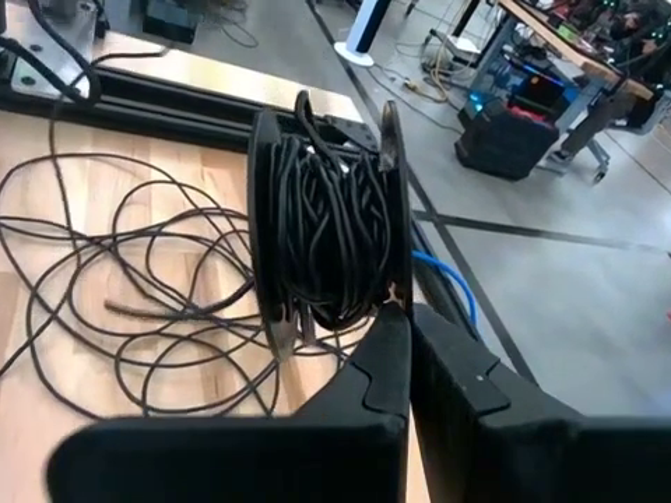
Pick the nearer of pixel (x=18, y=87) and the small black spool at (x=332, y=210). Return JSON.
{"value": "small black spool at (x=332, y=210)"}
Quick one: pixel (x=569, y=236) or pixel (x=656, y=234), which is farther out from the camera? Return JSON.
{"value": "pixel (x=656, y=234)"}
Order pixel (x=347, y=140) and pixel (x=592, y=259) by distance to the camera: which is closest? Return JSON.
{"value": "pixel (x=347, y=140)"}
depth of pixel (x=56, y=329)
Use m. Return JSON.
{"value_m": 0.27}
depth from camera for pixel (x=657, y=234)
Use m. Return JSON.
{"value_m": 3.17}
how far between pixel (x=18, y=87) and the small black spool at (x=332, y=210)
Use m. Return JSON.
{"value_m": 0.36}
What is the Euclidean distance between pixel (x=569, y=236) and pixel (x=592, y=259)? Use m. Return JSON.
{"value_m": 0.18}
